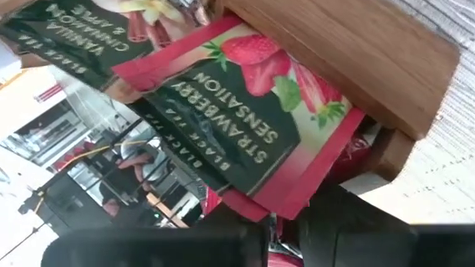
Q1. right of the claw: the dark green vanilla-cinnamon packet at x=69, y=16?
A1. No

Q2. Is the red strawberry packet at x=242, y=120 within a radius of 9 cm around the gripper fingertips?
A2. Yes

